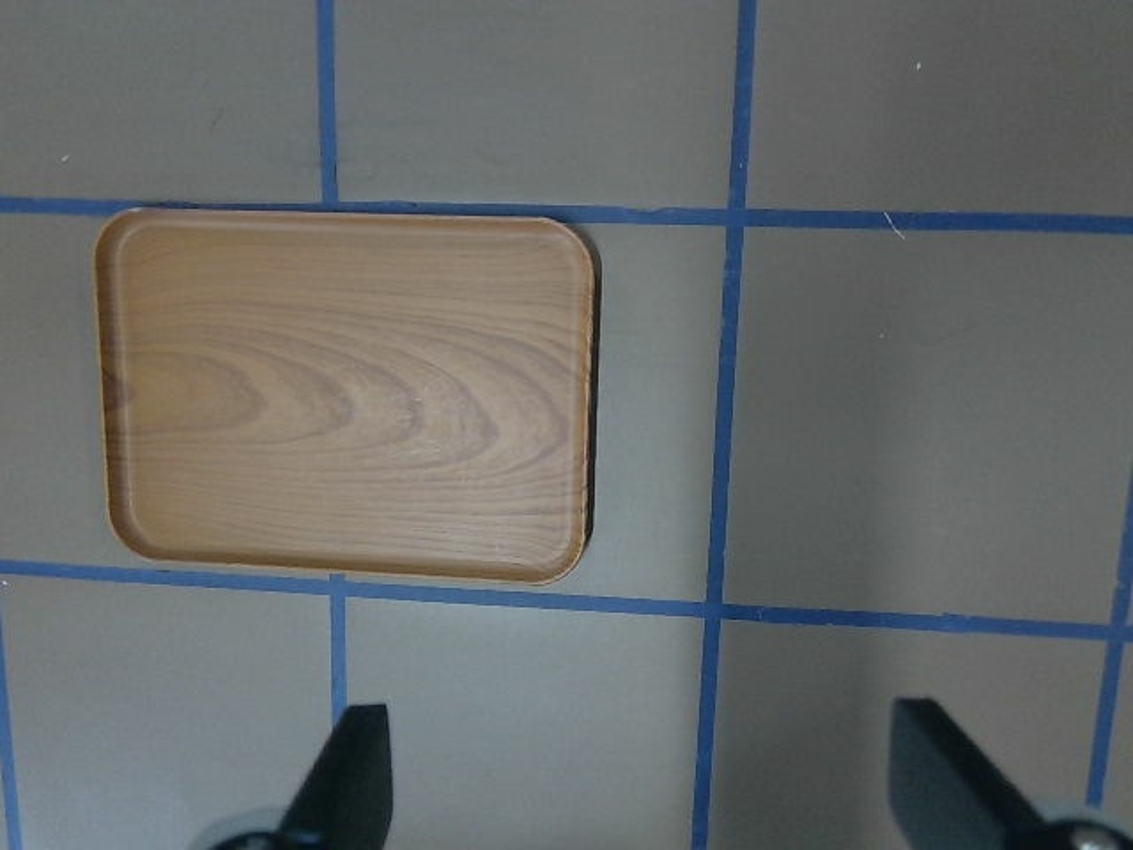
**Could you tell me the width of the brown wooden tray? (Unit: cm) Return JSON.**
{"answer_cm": 22.0}

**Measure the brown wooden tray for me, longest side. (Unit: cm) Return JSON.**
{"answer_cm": 31.0}

